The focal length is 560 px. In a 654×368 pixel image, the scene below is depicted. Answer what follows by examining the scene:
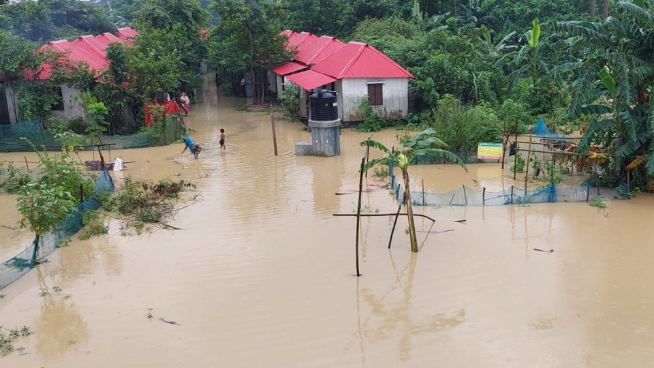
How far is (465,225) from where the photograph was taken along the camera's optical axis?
40.1 ft

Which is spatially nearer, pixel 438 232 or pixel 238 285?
pixel 238 285

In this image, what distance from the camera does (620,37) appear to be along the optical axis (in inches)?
546

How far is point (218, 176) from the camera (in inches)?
665

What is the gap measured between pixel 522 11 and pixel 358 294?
28563 mm

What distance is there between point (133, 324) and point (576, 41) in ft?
42.3

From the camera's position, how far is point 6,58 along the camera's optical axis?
20.6 meters

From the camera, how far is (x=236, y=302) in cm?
902

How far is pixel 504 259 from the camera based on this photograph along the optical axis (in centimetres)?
1044

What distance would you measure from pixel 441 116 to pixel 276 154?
5.76m

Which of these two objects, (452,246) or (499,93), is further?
(499,93)

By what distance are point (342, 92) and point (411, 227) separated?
43.1 ft

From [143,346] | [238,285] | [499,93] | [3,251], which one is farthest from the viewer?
[499,93]

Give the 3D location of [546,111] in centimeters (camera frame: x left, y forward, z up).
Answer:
(-944, 2398, 312)

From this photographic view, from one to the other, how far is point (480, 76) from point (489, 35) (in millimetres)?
6927

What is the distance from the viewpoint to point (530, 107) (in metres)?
23.9

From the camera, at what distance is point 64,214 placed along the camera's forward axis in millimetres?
10930

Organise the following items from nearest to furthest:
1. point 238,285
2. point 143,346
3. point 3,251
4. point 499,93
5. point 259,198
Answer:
point 143,346 → point 238,285 → point 3,251 → point 259,198 → point 499,93

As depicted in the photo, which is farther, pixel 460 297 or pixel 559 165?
pixel 559 165

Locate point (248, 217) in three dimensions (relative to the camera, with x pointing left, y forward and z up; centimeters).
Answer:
(184, 1314, -78)

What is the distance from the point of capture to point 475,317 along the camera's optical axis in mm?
8438

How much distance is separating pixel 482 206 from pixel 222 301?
707cm

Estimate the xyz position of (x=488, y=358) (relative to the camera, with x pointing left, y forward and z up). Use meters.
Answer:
(-2.15, 7.42, -2.32)
